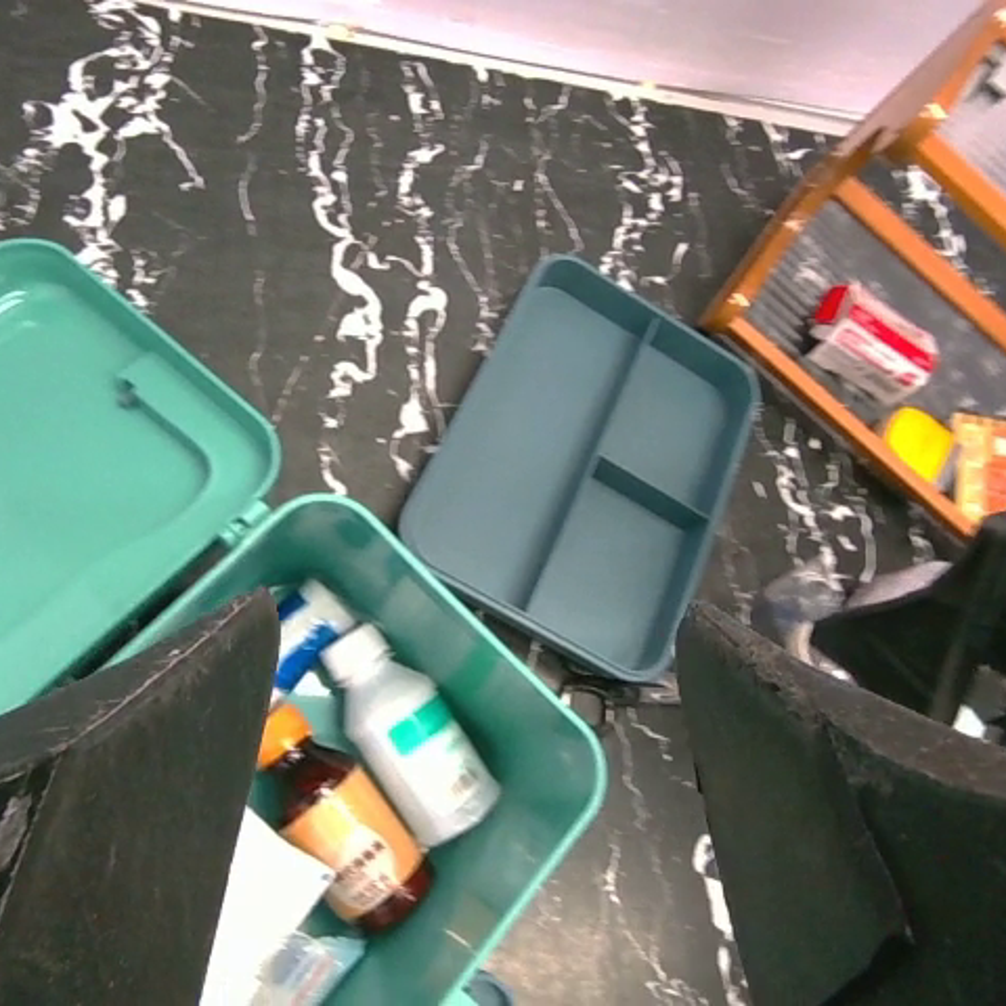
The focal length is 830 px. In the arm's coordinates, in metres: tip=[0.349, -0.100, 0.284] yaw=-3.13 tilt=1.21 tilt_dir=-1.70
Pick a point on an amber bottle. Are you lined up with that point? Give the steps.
Amber bottle: pixel (336, 818)
Going straight down, the gripper lands at: (299, 708)
Gap right in the picture ≈ 0.016 m
Gap up in the picture ≈ -0.045 m
Picture right, in the arm's axes = (cos(yaw), sin(yaw)) = (cos(-3.13), sin(-3.13)) = (-1.000, -0.012)
Picture up, in the arm's axes = (-sin(yaw), cos(yaw)) = (0.012, -1.000)
Move = gap right × picture right + gap up × picture up = 0.016 × (-1.000, -0.012) + (-0.045) × (0.012, -1.000) = (-0.017, 0.045) m
Goal = tip + move = (0.349, -0.100) + (-0.017, 0.045) = (0.332, -0.055) m
Length of the move = √((-0.017)² + 0.045²) = 0.048 m
Lined up (within 0.02 m)? 0.048 ≥ 0.02, so no
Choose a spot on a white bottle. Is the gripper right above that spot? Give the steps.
White bottle: pixel (424, 763)
Going straight down, the gripper lands at: (299, 708)
Gap right in the picture ≈ 0.053 m
Gap up in the picture ≈ -0.023 m
Picture right, in the arm's axes = (cos(yaw), sin(yaw)) = (cos(-3.13), sin(-3.13)) = (-1.000, -0.012)
Picture up, in the arm's axes = (-sin(yaw), cos(yaw)) = (0.012, -1.000)
Move = gap right × picture right + gap up × picture up = 0.053 × (-1.000, -0.012) + (-0.023) × (0.012, -1.000) = (-0.053, 0.022) m
Goal = tip + move = (0.349, -0.100) + (-0.053, 0.022) = (0.296, -0.078) m
Length of the move = √((-0.053)² + 0.022²) = 0.057 m
Lined up (within 0.02 m)? 0.057 ≥ 0.02, so no
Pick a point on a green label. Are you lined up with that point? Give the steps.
Green label: pixel (428, 722)
Going straight down, the gripper lands at: (299, 708)
Gap right in the picture ≈ 0.054 m
Gap up in the picture ≈ -0.006 m
Picture right, in the arm's axes = (cos(yaw), sin(yaw)) = (cos(-3.13), sin(-3.13)) = (-1.000, -0.012)
Picture up, in the arm's axes = (-sin(yaw), cos(yaw)) = (0.012, -1.000)
Move = gap right × picture right + gap up × picture up = 0.054 × (-1.000, -0.012) + (-0.006) × (0.012, -1.000) = (-0.054, 0.005) m
Goal = tip + move = (0.349, -0.100) + (-0.054, 0.005) = (0.295, -0.095) m
Length of the move = √((-0.054)² + 0.005²) = 0.054 m
Lined up (within 0.02 m)? 0.054 ≥ 0.02, so no
